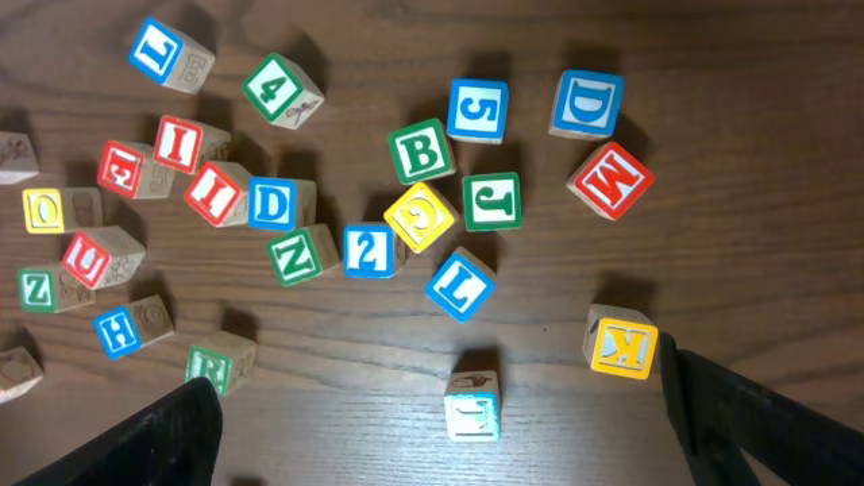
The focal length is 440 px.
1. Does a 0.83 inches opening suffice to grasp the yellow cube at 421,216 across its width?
No
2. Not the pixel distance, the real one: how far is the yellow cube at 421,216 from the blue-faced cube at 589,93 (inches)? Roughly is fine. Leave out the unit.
4
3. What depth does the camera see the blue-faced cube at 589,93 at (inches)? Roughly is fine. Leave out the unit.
9
